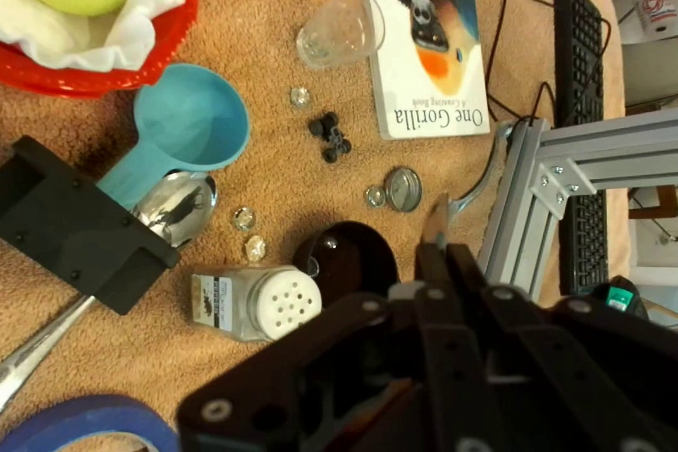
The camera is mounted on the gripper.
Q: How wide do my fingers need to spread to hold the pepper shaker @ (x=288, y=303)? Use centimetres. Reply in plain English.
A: The span of the pepper shaker @ (x=288, y=303) from edge to edge is 4.1 cm.
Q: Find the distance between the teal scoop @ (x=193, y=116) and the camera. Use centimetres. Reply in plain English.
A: The teal scoop @ (x=193, y=116) is at a depth of 32.1 cm.
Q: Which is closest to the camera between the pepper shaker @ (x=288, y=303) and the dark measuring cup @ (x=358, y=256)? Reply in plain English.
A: Of the dark measuring cup @ (x=358, y=256) and the pepper shaker @ (x=288, y=303), the one nearer the lens is the pepper shaker.
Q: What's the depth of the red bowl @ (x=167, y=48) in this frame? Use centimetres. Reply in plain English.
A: The distance from the camera to the red bowl @ (x=167, y=48) is 26.8 cm.
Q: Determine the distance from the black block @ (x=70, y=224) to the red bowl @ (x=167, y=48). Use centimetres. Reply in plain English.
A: Measured in 3D, the distance from the black block @ (x=70, y=224) to the red bowl @ (x=167, y=48) is 11.3 cm.
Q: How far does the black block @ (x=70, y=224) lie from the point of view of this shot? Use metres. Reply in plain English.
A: The distance between the lens and the black block @ (x=70, y=224) is 0.234 m.
